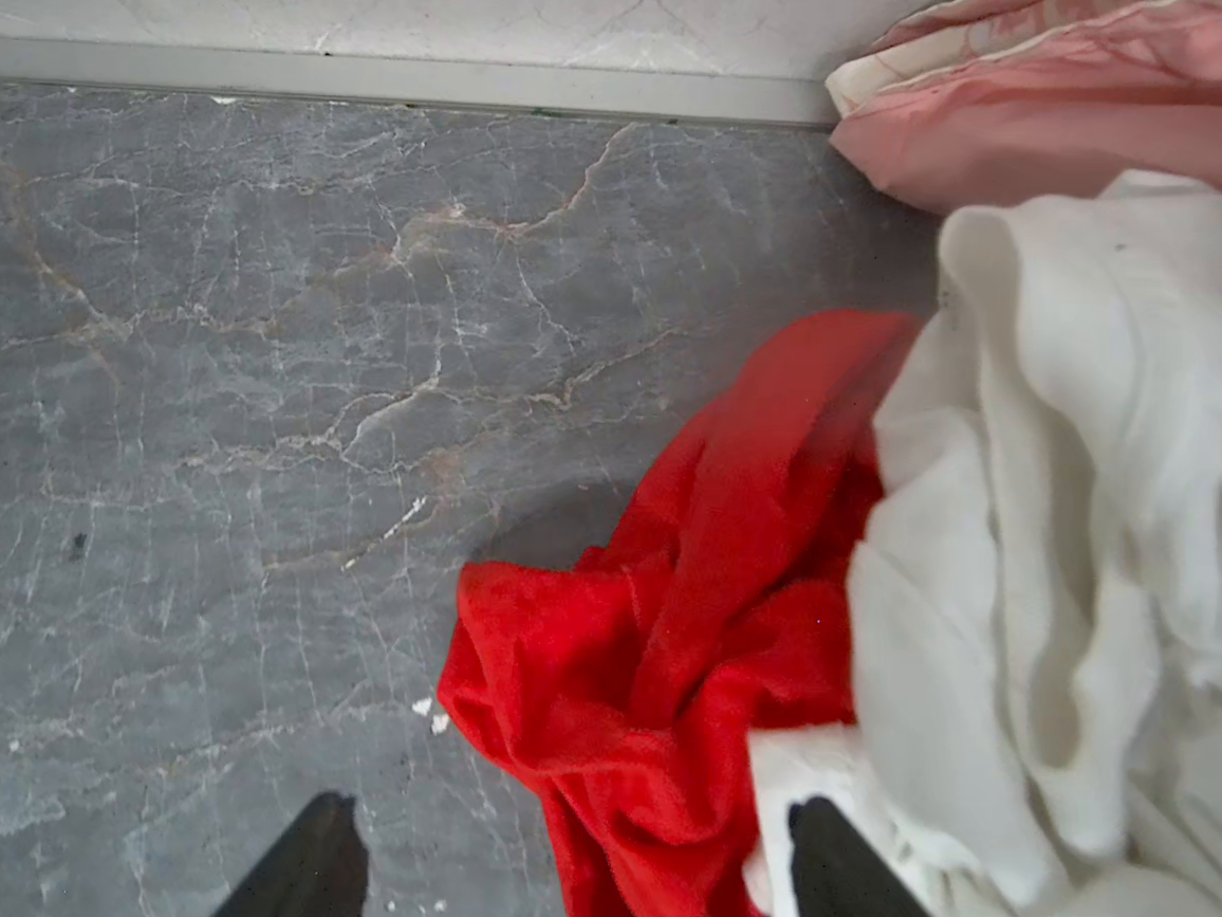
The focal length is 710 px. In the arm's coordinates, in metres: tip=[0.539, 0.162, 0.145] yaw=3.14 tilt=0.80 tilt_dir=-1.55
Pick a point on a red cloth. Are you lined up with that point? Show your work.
Red cloth: pixel (615, 670)
Going straight down, the gripper lands at: (577, 767)
Offset right in the picture ≈ 0.010 m
Offset up in the picture ≈ 0.019 m
Picture right, in the arm's axes = (cos(yaw), sin(yaw)) = (cos(3.14), sin(3.14)) = (-1.000, 0.002)
Picture up, in the arm's axes = (-sin(yaw), cos(yaw)) = (-0.002, -1.000)
Move = offset right · picture right + offset up · picture up = 0.010 · (-1.000, 0.002) + 0.019 · (-0.002, -1.000) = (-0.010, -0.019) m
Goal = tip + move = (0.539, 0.162) + (-0.010, -0.019) = (0.529, 0.143) m
Distance to move = √((-0.010)² + (-0.019)²) = 0.021 m
Lined up (within 0.02 m)? 0.021 ≥ 0.02, so no
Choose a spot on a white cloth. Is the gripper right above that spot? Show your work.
White cloth: pixel (1165, 414)
Going straight down, the gripper lands at: (577, 767)
Offset right in the picture ≈ 0.106 m
Offset up in the picture ≈ 0.058 m
Picture right, in the arm's axes = (cos(yaw), sin(yaw)) = (cos(3.14), sin(3.14)) = (-1.000, 0.002)
Picture up, in the arm's axes = (-sin(yaw), cos(yaw)) = (-0.002, -1.000)
Move = offset right · picture right + offset up · picture up = 0.106 · (-1.000, 0.002) + 0.058 · (-0.002, -1.000) = (-0.106, -0.058) m
Goal = tip + move = (0.539, 0.162) + (-0.106, -0.058) = (0.433, 0.104) m
Distance to move = √((-0.106)² + (-0.058)²) = 0.121 m
Lined up (within 0.02 m)? 0.121 ≥ 0.02, so no
